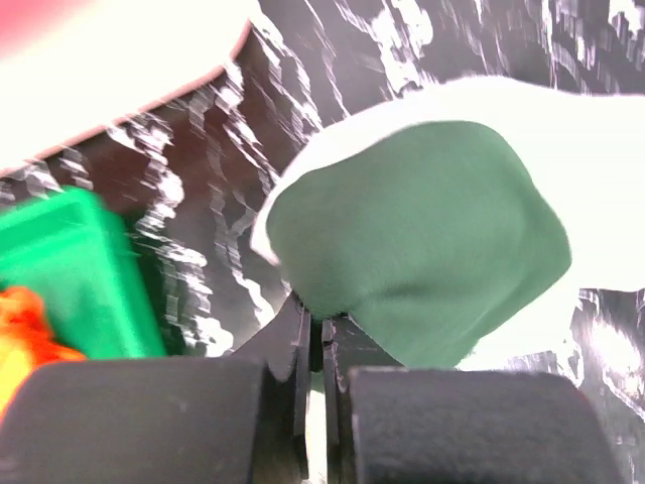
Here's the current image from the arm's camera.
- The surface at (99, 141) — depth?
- ~15.1 in.
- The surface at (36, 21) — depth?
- ~14.2 in.
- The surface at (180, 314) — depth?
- ~14.8 in.
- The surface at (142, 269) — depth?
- ~14.9 in.
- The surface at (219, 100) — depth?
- ~14.9 in.
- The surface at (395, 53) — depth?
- ~14.6 in.
